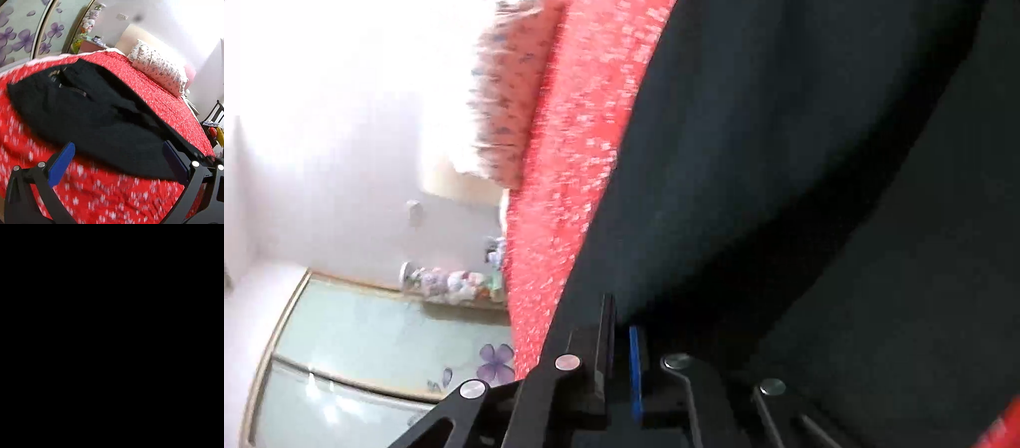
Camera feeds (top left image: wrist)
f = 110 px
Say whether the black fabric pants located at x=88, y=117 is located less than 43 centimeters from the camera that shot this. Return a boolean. True
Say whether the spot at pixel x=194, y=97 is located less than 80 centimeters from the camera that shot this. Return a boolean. False
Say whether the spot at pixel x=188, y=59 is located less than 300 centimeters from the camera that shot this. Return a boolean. True
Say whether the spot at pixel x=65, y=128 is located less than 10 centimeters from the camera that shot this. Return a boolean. False
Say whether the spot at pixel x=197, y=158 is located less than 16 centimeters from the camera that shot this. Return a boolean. False
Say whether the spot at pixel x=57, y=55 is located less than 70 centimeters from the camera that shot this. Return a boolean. False
